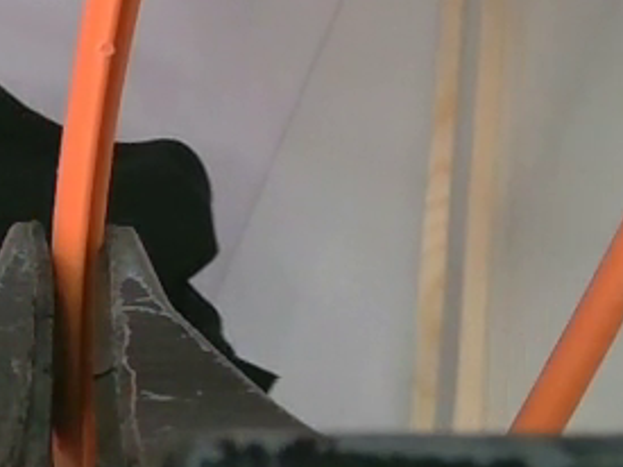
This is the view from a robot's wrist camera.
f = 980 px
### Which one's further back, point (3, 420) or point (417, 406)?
point (417, 406)

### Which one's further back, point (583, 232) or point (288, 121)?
point (288, 121)

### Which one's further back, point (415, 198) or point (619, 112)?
point (415, 198)

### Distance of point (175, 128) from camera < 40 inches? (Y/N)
Y

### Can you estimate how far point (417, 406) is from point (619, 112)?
7.4 inches

